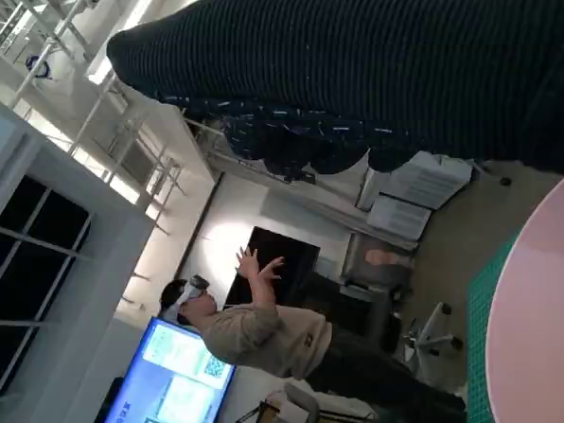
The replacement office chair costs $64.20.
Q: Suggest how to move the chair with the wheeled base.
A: Roll it gently on its wheels
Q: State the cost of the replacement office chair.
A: $64.20
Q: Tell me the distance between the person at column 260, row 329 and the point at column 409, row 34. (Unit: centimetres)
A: about 134.4 cm
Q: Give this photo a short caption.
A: Person in a headset raising their hands indoors
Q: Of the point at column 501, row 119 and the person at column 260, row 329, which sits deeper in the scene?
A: the person at column 260, row 329
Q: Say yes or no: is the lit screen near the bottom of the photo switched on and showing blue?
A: Yes, the screen is on and shows blue.
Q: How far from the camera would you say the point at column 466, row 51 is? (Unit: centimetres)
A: about 6.1 cm
